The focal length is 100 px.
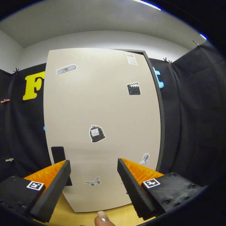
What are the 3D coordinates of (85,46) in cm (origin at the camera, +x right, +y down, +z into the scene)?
(-27.9, -94.8, 97.6)

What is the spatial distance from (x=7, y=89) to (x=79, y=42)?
1.090 metres

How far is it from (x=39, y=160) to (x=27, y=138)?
0.242 metres

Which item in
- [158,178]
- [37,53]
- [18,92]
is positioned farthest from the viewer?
[37,53]

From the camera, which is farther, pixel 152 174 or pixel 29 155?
pixel 29 155

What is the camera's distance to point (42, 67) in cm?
76.5

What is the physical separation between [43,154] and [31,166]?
228mm

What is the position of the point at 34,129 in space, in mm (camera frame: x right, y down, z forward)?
(-633, 153, 654)

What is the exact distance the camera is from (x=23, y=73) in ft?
2.319

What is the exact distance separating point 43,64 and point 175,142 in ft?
5.170

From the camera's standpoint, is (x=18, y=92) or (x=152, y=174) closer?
(x=152, y=174)

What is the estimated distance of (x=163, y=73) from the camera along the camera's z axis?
0.882m

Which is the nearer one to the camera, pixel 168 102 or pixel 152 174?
pixel 152 174

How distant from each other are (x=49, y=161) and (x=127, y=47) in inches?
64.45

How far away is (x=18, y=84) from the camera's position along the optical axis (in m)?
0.676

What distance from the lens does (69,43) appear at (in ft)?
3.136

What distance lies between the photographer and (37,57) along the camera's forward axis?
841 millimetres

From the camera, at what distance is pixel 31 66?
2.436ft

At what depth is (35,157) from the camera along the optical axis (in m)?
0.593

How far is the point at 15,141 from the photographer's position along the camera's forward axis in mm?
568

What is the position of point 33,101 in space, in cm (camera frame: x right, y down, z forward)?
(-68.4, -13.0, 69.4)

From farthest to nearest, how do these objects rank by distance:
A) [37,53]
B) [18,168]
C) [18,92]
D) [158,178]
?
[37,53]
[18,92]
[18,168]
[158,178]

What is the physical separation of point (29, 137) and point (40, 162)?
263mm
